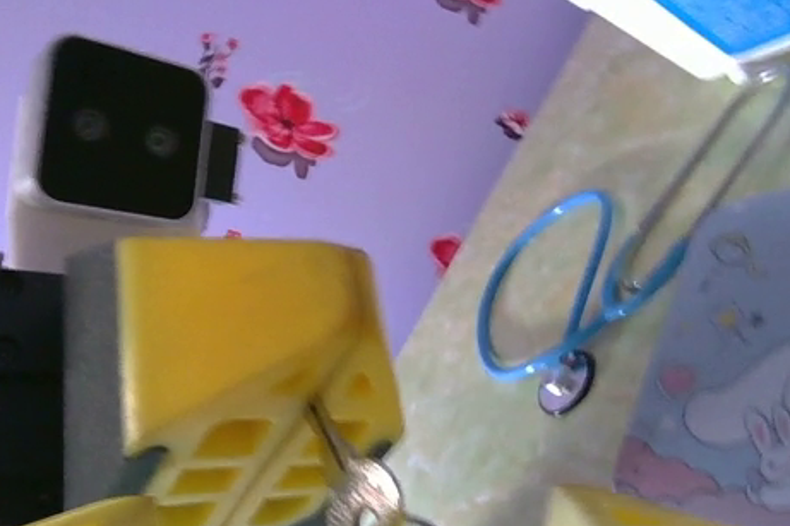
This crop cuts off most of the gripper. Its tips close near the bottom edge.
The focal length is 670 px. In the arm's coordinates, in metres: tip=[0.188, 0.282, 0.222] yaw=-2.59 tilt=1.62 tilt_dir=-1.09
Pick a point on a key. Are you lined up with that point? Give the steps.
Key: at (365, 513)
Spot straight below the gripper: (355, 522)
Gap right in the picture: about 0.000 m
Gap up in the picture: about 0.002 m
Picture right, in the arm's axes = (cos(yaw), sin(yaw)) = (cos(-2.59), sin(-2.59)) = (-0.852, -0.524)
Picture up, in the arm's axes = (-sin(yaw), cos(yaw)) = (0.524, -0.852)
Move = gap right * picture right + gap up * picture up = 0.000 * (-0.852, -0.524) + 0.002 * (0.524, -0.852) = (0.001, -0.002) m
Goal = tip + move = (0.188, 0.282) + (0.001, -0.002) = (0.189, 0.280) m
Length of the move = sqrt(0.001^2 + (-0.002)^2) = 0.002 m
Lined up (within 0.02 m)? 0.002 < 0.02, so yes
